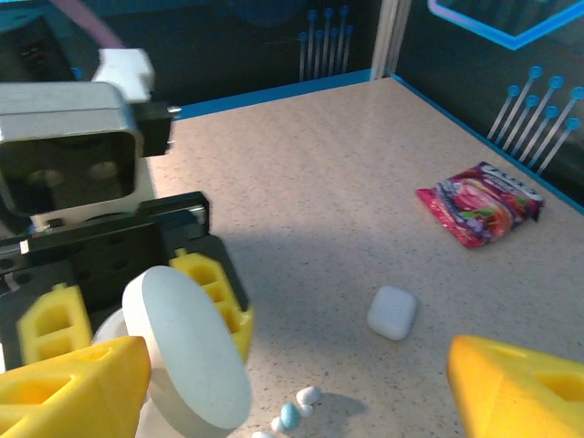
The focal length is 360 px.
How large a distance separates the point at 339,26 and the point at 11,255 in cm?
77.5

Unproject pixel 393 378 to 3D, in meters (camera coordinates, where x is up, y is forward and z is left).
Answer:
(-0.154, 0.351, -0.099)

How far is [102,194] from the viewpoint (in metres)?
0.132

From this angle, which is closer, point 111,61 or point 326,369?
point 111,61

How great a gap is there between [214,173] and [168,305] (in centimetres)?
46.8

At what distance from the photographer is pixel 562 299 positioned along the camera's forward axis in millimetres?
416

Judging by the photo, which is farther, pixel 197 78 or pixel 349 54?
pixel 349 54

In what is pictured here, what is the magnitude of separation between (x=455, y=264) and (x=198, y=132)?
0.472 m

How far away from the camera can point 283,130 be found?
0.650 metres

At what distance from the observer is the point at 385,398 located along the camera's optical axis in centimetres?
33.7

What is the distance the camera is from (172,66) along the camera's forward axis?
66.2 centimetres

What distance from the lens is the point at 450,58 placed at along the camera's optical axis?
690 mm

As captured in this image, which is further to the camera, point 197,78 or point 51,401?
point 197,78

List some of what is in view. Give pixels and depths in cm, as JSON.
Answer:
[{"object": "earbuds", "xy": [292, 414], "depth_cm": 31.4}, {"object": "table", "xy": [319, 209], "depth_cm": 51.1}]

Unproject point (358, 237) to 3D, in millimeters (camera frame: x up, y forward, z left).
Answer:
(-20, 475, -86)

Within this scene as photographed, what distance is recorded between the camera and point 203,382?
102 mm

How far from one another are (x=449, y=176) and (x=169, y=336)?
55.5 centimetres

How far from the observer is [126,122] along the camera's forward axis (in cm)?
11.5
